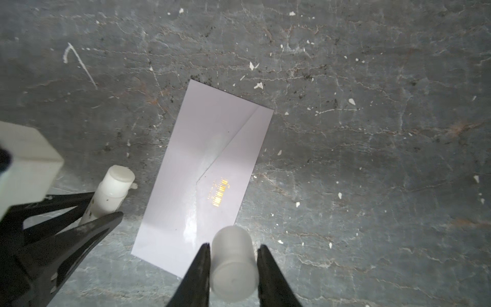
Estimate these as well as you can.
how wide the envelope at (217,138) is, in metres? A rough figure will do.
roughly 0.11 m
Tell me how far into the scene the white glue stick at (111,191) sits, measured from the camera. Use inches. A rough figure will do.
roughly 6 in
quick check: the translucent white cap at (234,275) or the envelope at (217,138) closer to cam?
the translucent white cap
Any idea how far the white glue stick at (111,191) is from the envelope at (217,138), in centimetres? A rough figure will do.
roughly 12 cm
